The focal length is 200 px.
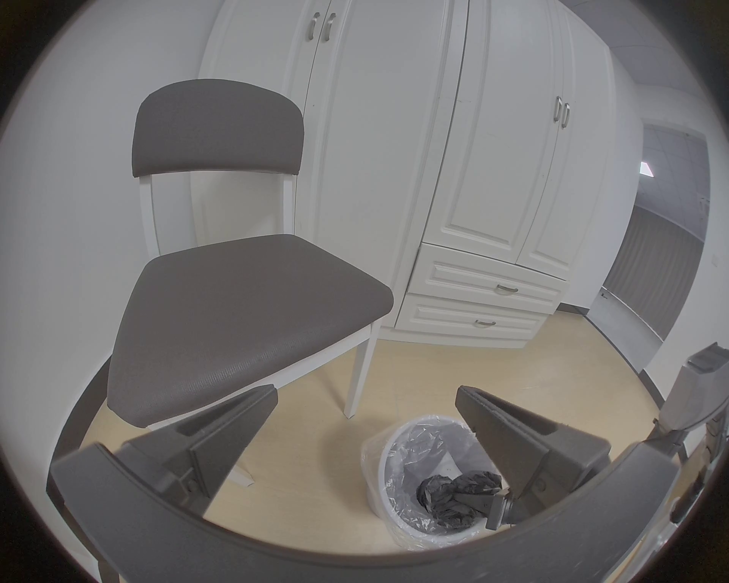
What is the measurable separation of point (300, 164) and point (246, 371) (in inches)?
19.32

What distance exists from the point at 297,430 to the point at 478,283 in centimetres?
75.8

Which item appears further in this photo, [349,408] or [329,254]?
[349,408]

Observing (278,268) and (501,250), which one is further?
(501,250)

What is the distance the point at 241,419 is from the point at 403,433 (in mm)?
329

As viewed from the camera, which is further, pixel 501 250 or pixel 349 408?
pixel 501 250

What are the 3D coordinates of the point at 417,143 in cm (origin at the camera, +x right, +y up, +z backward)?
(14.6, 40.8, -44.9)

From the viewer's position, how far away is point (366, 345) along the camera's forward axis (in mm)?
357

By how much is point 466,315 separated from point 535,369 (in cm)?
55.0

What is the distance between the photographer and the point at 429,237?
592 mm

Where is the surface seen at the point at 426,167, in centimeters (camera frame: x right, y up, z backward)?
(17.6, 35.0, -48.3)

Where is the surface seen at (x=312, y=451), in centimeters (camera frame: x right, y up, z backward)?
(-13.7, -41.9, -41.9)

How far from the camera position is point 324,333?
0.22m

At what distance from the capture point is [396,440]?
0.937ft

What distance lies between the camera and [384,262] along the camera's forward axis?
25.19 inches

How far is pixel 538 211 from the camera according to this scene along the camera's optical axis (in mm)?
525

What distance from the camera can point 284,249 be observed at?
1.261 feet

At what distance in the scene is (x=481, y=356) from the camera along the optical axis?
825mm

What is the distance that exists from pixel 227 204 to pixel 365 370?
2.098ft

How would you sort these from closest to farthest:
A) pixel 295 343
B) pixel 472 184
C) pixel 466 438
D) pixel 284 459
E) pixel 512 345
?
pixel 295 343
pixel 466 438
pixel 284 459
pixel 472 184
pixel 512 345

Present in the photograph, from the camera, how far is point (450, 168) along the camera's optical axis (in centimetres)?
48.0

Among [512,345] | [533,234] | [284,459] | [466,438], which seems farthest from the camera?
[512,345]

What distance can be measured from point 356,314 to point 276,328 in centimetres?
10.0
